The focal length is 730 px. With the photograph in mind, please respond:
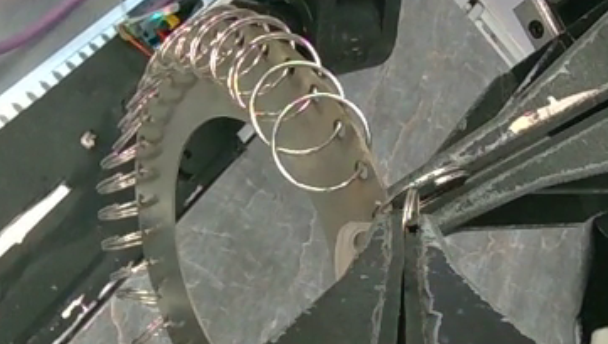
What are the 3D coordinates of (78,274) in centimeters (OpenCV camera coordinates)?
(-13.3, 6.1, 46.6)

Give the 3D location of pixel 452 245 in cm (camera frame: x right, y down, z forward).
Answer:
(12.8, 6.3, 61.7)

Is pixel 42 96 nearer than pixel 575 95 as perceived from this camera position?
No

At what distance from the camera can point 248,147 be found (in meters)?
0.544

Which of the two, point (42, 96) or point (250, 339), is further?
point (250, 339)

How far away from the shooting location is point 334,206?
170mm

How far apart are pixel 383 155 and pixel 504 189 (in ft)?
1.449

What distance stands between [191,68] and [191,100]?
0.011m

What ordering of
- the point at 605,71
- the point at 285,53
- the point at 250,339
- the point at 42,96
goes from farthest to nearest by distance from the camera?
the point at 250,339 → the point at 42,96 → the point at 285,53 → the point at 605,71

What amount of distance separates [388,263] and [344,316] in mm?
22

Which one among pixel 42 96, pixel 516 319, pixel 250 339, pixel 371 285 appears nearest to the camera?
pixel 371 285

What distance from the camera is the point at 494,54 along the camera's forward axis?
70.1 cm

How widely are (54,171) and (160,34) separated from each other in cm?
12.0

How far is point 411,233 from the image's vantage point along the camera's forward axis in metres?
0.131

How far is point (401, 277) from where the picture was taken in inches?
4.27

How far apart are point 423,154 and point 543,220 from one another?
0.427m

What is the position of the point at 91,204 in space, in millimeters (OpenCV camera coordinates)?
(-129, 20, 477)

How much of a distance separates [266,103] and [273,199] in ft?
1.214

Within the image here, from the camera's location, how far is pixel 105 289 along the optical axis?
0.472 meters

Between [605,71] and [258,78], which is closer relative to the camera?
[605,71]

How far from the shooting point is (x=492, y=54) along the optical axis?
0.701 m

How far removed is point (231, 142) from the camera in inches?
21.11

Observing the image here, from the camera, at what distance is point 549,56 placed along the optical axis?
0.198 m
